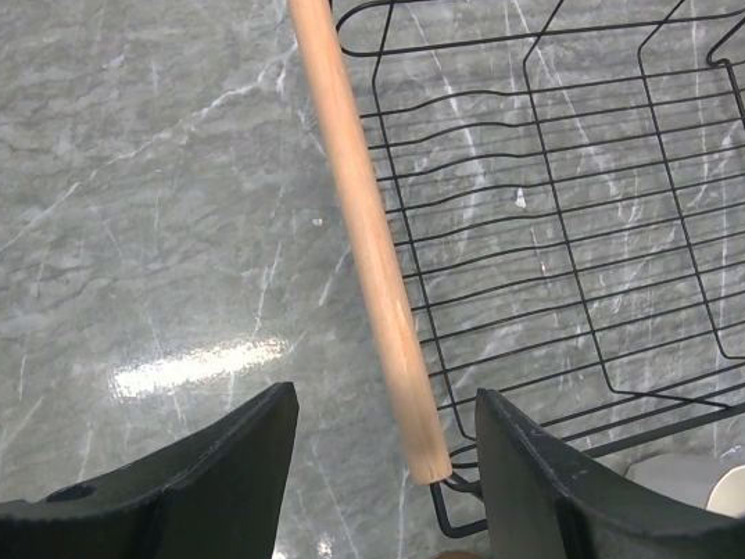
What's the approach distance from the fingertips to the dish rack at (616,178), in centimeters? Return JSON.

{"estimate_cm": 34.8}

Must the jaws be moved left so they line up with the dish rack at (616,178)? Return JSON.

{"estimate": false}

